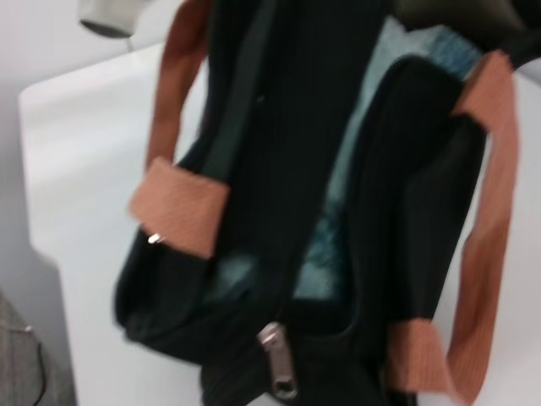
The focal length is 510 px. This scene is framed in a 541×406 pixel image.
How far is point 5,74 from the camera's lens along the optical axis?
80.3 centimetres

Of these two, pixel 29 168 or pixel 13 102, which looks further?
pixel 13 102

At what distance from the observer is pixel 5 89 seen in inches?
32.04

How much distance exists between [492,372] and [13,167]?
786mm

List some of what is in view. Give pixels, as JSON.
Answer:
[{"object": "zipper", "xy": [277, 365]}]

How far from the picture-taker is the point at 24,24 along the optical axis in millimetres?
774

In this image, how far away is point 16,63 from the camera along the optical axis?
2.629ft

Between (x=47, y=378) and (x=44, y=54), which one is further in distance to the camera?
(x=47, y=378)

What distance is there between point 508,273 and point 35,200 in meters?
0.498

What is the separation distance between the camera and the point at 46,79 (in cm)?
83.1

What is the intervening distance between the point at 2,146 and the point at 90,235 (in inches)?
16.48

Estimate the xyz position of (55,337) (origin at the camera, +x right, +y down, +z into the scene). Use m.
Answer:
(-0.459, 0.278, 1.075)

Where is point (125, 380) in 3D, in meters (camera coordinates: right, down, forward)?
(-0.114, 0.134, 0.392)

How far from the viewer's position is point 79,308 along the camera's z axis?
0.454 m

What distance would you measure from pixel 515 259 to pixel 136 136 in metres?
0.468

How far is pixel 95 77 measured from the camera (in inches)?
32.15

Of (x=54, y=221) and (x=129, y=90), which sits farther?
(x=129, y=90)

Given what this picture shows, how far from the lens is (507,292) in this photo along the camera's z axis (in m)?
0.408
